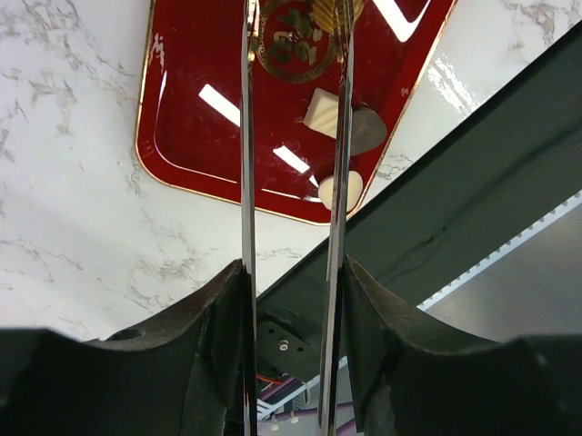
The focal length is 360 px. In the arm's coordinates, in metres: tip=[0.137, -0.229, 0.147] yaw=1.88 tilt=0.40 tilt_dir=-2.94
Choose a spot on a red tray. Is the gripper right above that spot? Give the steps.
Red tray: at (186, 136)
Spot straight below the gripper: (286, 160)
Offset right in the picture: about -0.071 m
Offset up in the picture: about 0.020 m
Picture right, in the arm's axes = (cos(yaw), sin(yaw)) = (cos(1.88), sin(1.88)) = (-0.304, 0.953)
Picture up, in the arm's axes = (-sin(yaw), cos(yaw)) = (-0.953, -0.304)
Move = offset right * picture right + offset up * picture up = -0.071 * (-0.304, 0.953) + 0.020 * (-0.953, -0.304) = (0.003, -0.074) m
Target = tip + move = (0.137, -0.229) + (0.003, -0.074) = (0.140, -0.303) m
Distance to move = sqrt(0.003^2 + (-0.074)^2) = 0.074 m
Lined up (within 0.02 m)? 0.074 >= 0.02, so no
